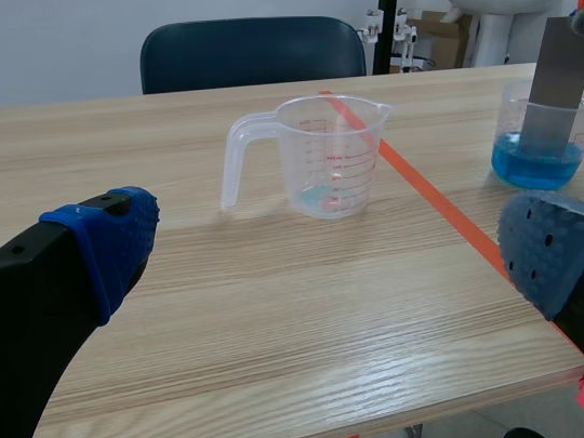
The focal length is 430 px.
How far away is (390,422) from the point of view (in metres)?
0.22

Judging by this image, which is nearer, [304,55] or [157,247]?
[157,247]

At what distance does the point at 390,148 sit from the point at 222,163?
0.643ft

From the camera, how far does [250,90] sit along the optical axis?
67.9cm

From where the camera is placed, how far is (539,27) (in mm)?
2455

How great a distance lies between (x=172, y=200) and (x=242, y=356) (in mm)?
195

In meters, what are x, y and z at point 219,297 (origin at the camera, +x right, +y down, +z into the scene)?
(-0.050, 0.054, 0.292)

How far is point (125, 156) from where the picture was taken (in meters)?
0.48

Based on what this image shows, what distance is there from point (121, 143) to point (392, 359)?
1.340ft

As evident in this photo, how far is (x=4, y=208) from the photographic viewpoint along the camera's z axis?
1.267 ft

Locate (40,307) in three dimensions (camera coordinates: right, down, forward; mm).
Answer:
(-44, 15, 73)

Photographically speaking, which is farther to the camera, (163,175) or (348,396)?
(163,175)

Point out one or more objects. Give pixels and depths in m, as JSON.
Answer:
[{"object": "plate", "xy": [559, 82], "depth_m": 0.369}, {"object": "cup", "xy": [322, 156], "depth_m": 0.323}]

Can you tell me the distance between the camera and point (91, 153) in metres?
0.48

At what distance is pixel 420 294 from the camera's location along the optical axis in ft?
0.97

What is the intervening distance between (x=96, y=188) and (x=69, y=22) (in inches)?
57.18

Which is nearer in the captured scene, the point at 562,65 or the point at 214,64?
the point at 562,65

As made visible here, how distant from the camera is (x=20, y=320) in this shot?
69 millimetres
